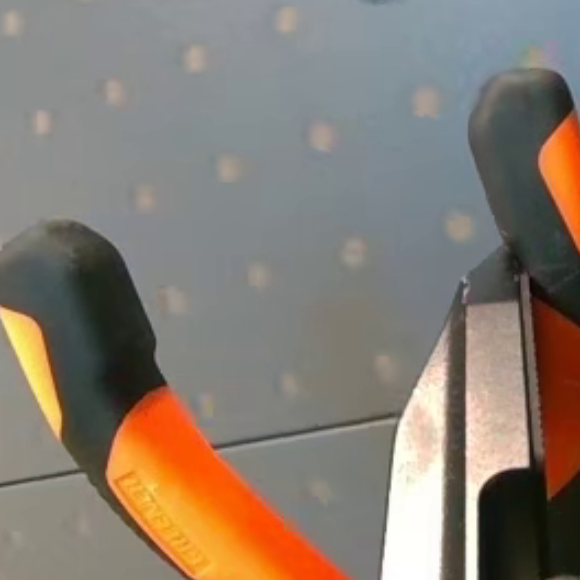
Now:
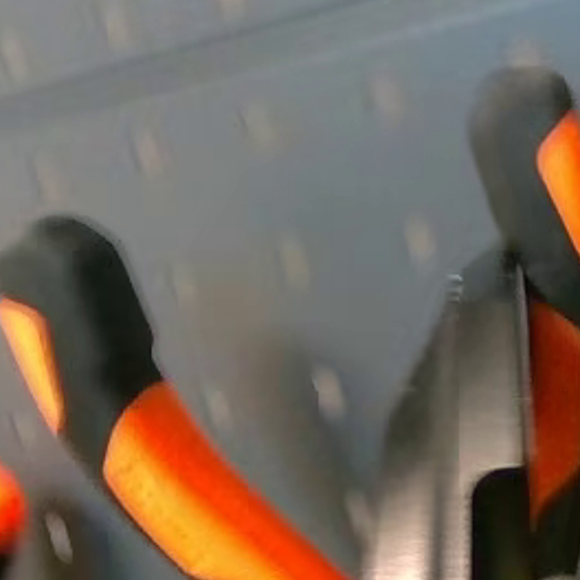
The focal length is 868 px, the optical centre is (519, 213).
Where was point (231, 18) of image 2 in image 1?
[269, 397]
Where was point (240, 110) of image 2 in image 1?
[279, 468]
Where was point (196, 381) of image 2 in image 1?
out of view
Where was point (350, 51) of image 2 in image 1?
[363, 429]
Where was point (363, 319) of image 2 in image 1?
out of view
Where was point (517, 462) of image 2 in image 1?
on the gripper
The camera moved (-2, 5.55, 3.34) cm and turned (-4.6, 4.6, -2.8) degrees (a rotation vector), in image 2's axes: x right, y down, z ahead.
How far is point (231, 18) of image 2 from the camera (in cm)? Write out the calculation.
In image 1: (269, 397)
Lens distortion: small
Corrected for the turn = (269, 397) rotated by (4.6, -4.6, 2.8) degrees = (188, 315)
Shift in y = 315 − 18 = 297 px
Pixels from centre = 315 − 213 = 102 px
Depth = (focal length × move down − pixels from centre × move ahead) ÷ shift = (868 × 5.55 − 102 × 3.34) ÷ 297 = (4817.4 − 340.68) ÷ 297 = 4476.72 ÷ 297 = 15.1 cm
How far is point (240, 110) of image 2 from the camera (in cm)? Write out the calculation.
In image 1: (279, 468)
Lens distortion: small
Corrected for the turn = (279, 468) rotated by (4.6, -4.6, 2.8) degrees = (197, 386)
Shift in y = 386 − 110 = 276 px
Pixels from centre = 386 − 213 = 173 px
Depth = (focal length × move down − pixels from centre × move ahead) ÷ shift = (868 × 5.55 − 173 × 3.34) ÷ 276 = (4817.4 − 577.82) ÷ 276 = 4239.58 ÷ 276 = 15.4 cm
